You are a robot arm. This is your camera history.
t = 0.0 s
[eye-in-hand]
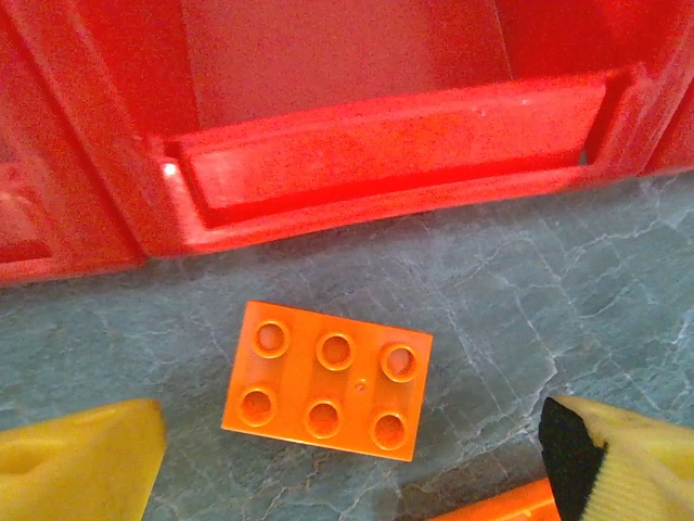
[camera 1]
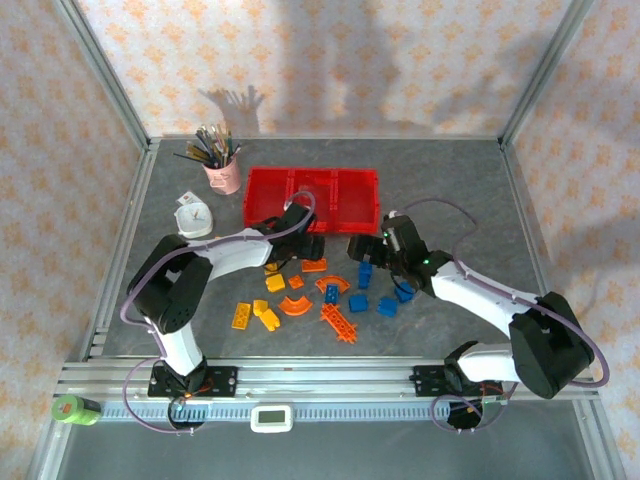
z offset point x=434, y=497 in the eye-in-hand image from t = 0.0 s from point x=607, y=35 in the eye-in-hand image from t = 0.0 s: 3.1 centimeters.
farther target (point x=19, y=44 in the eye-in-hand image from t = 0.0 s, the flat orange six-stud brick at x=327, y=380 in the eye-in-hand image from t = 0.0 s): The flat orange six-stud brick at x=327, y=380 in the eye-in-hand image from t = 0.0 s.
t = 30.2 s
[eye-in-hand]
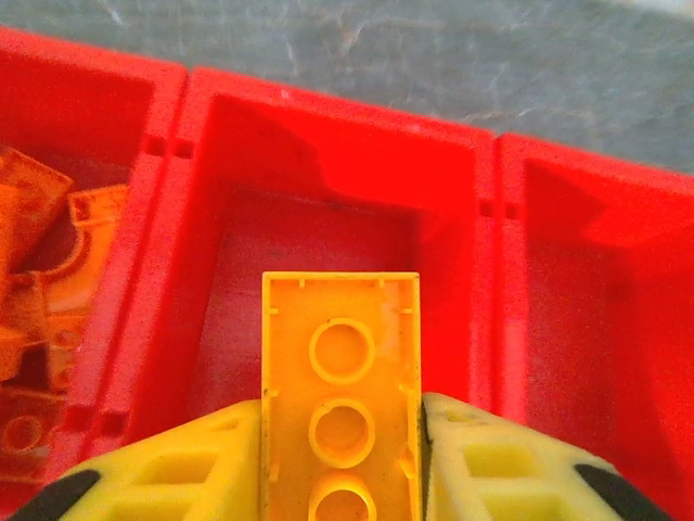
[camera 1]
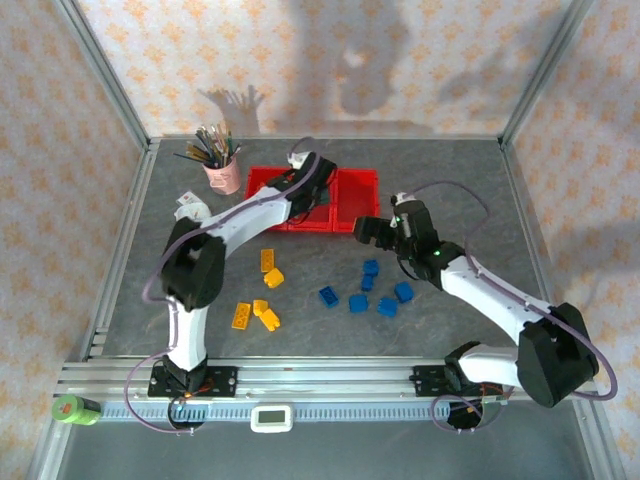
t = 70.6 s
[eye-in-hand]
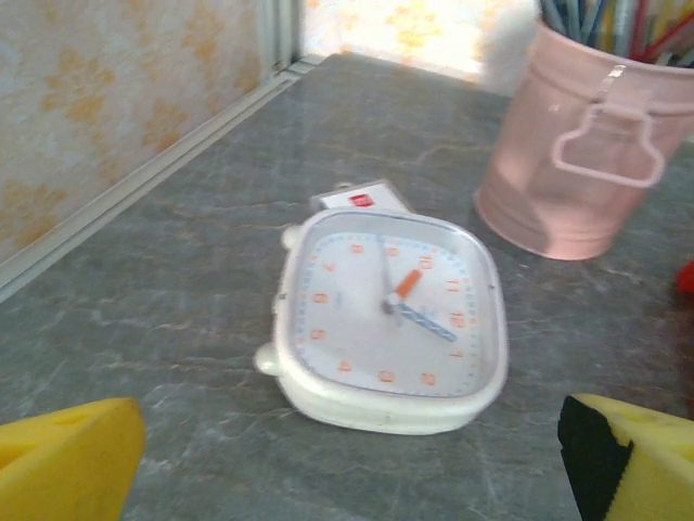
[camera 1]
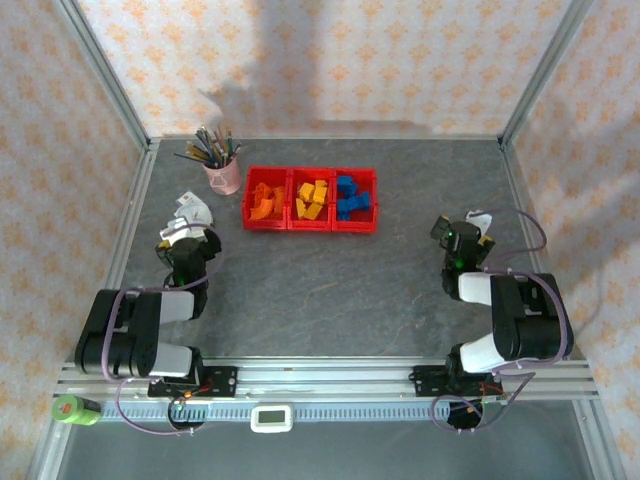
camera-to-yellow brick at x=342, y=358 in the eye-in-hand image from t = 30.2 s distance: 8.6 centimeters.
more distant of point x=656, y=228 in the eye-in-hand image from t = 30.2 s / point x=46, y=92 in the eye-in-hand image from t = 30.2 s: Point x=656, y=228 in the eye-in-hand image from t = 30.2 s.
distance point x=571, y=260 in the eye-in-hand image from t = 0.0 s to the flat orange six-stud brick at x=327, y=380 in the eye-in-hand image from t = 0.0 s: 8.5 centimeters.
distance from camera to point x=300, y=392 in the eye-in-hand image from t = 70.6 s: 15.4 centimeters.
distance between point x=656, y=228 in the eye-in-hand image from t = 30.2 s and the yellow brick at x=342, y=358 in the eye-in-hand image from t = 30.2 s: 19.6 centimeters.
